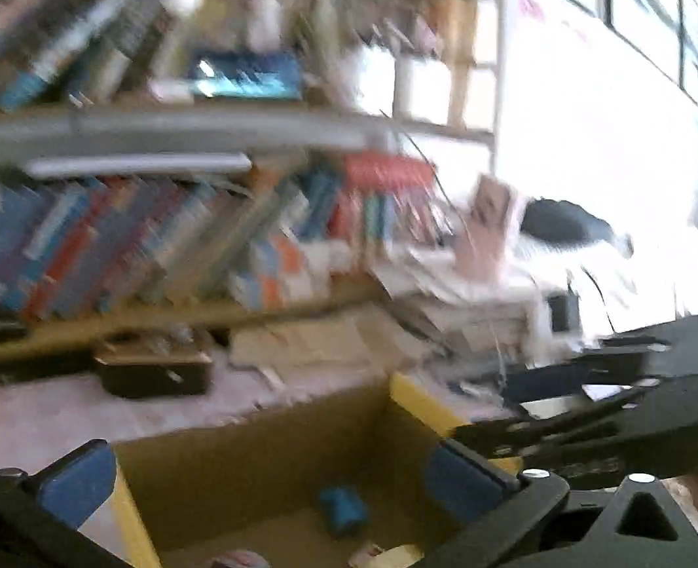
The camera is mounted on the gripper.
Prompt: Compared with the spot at [158, 172], is the spot at [465, 29] closer to the camera?
Response: no

Prompt: How much distance separates the camera from the spot at [463, 303]?
Response: 67.3 cm

Prompt: How far into the scene is the spot at [448, 219], counting from the camera?
Response: 90.3 cm

Prompt: I'm trying to tell which is farther from the camera, the spot at [642, 197] or the spot at [585, 224].
Response: the spot at [642, 197]

Prompt: What's the camera depth reading for the spot at [480, 83]?
Response: 85.9 cm

Prompt: For the log: distance between the spot at [158, 172] and the spot at [480, 83]?
Response: 61.0 cm

